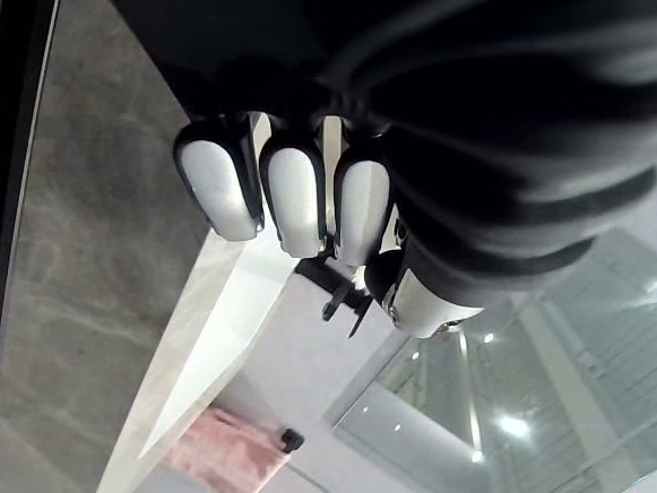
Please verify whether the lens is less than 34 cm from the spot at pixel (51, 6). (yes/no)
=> yes
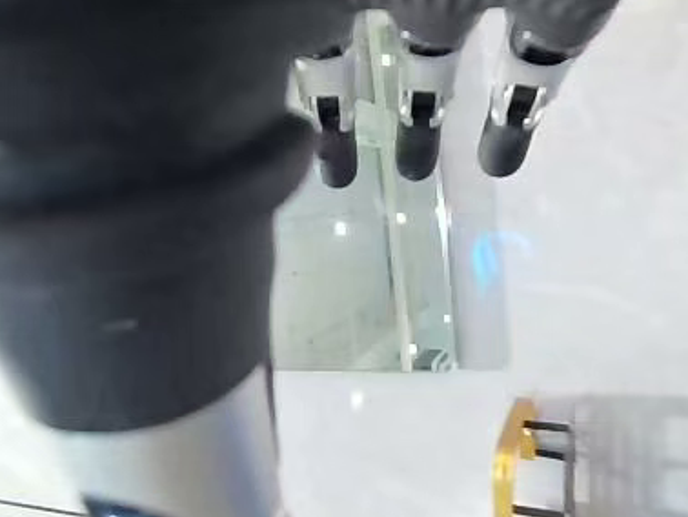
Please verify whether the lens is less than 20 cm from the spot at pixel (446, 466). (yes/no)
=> no
